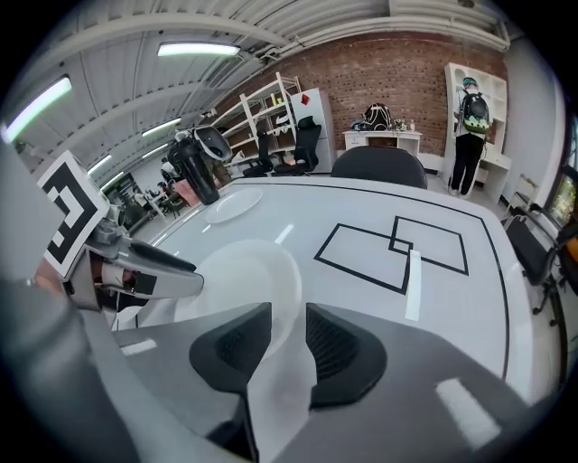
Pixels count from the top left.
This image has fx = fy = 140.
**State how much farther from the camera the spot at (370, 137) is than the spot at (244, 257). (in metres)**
around 1.780 m

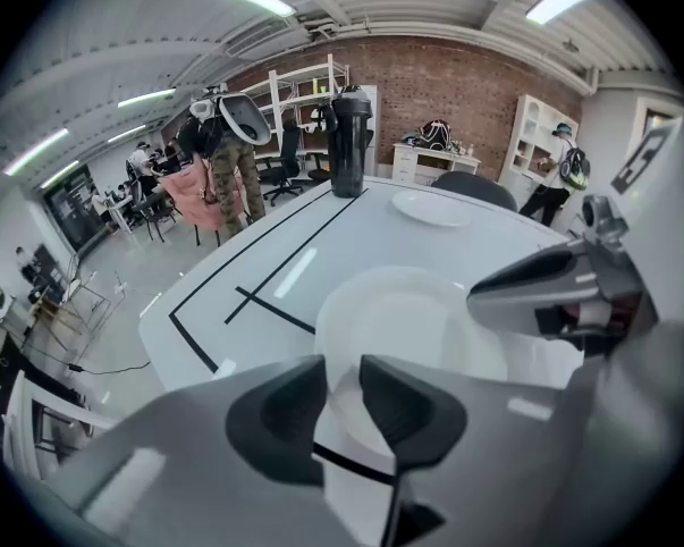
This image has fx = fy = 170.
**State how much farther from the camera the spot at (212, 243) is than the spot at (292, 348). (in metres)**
around 1.558 m

